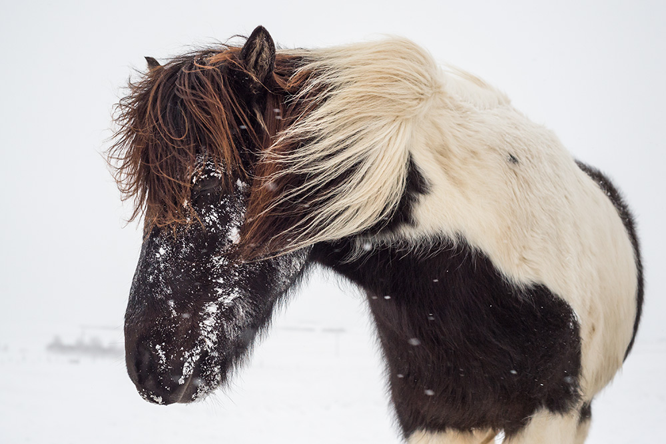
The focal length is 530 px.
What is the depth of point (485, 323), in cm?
98.6
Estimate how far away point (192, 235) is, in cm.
88.5
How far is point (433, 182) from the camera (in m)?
0.947
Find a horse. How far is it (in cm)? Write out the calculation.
Position in the image: (384, 223)
Edge pixels: (116, 143), (636, 323)
Apparent size = √((636 − 116)² + (323 − 143)²) = 550 px
Real size ≈ 100.0 cm
Depth = focal length × real size / apparent size = 530 × 100.0 / 550 = 96.4 cm
